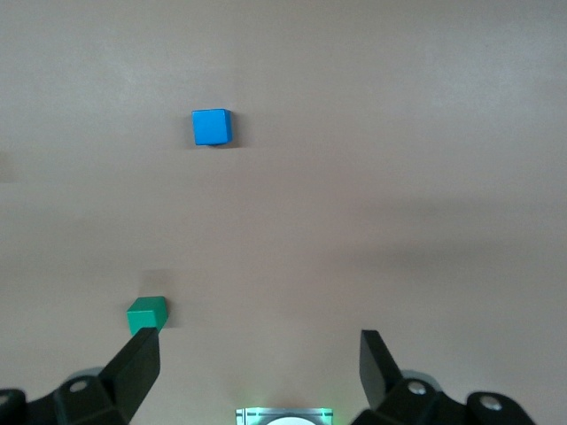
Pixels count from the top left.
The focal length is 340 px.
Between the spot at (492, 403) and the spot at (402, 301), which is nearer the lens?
The spot at (492, 403)
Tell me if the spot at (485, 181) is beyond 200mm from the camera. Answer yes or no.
Yes
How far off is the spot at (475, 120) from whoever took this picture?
542mm
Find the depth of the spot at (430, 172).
564mm
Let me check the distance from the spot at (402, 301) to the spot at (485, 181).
252mm
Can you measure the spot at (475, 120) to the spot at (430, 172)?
104mm
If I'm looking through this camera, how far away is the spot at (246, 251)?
600mm
